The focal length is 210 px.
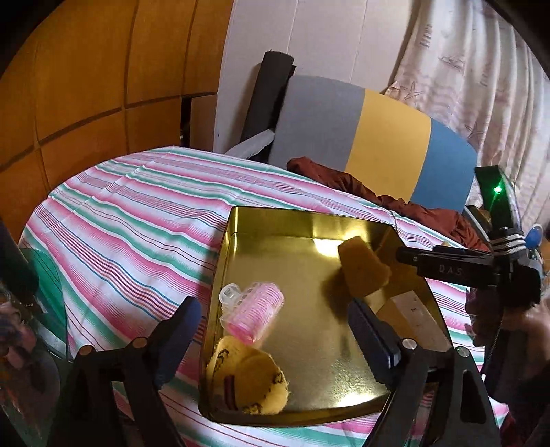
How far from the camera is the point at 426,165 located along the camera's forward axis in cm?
80.2

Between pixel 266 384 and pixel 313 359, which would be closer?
pixel 266 384

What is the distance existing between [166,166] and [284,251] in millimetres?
410

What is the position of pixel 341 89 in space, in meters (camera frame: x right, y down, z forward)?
(0.332, -0.733, 0.788)

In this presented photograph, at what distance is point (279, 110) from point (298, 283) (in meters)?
1.004

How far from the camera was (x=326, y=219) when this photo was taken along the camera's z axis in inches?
12.99

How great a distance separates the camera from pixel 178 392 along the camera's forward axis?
149mm

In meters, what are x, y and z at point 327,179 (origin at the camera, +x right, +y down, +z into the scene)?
(0.160, -0.182, 0.593)

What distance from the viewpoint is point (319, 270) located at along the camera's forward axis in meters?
0.301

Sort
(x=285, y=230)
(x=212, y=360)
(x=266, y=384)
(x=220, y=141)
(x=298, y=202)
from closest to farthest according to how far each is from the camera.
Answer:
(x=266, y=384) → (x=212, y=360) → (x=285, y=230) → (x=298, y=202) → (x=220, y=141)

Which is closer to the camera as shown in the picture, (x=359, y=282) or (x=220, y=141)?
(x=359, y=282)

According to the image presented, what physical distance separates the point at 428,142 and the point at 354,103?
42.3 cm

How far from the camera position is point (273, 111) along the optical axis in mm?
973

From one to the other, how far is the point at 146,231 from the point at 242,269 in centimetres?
18.0

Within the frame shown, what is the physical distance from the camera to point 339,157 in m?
0.920

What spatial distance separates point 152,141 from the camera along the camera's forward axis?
0.772 meters

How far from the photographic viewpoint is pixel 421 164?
0.807m

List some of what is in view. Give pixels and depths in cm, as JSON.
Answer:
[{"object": "tan sponge", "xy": [363, 272], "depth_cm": 25.4}, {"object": "gold tin tray", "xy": [241, 220], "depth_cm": 32.0}, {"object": "yellow cloth", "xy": [251, 382], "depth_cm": 13.2}, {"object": "pink hair roller", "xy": [256, 313], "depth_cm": 19.6}]
